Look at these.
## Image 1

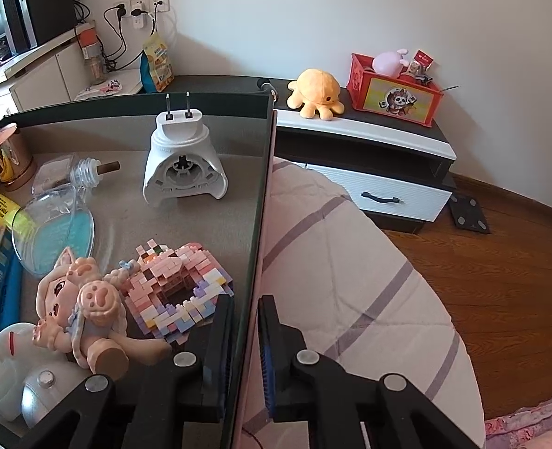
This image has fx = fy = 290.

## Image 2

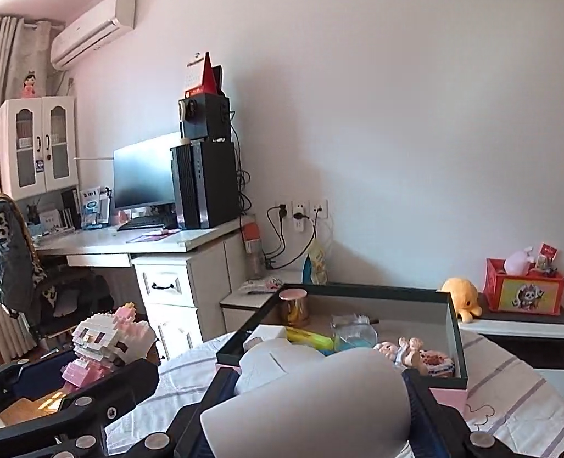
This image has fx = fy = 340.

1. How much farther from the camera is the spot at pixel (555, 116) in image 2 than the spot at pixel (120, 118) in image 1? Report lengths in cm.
86
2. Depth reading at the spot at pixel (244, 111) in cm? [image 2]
160
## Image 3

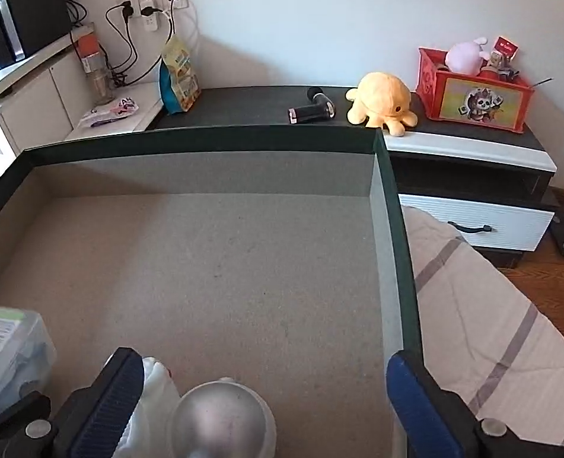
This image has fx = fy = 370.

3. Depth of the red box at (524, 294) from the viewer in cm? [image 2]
105
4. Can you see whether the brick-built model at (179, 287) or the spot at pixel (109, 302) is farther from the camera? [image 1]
brick-built model at (179, 287)
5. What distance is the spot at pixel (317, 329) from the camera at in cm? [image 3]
18
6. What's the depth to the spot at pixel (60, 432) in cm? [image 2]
8
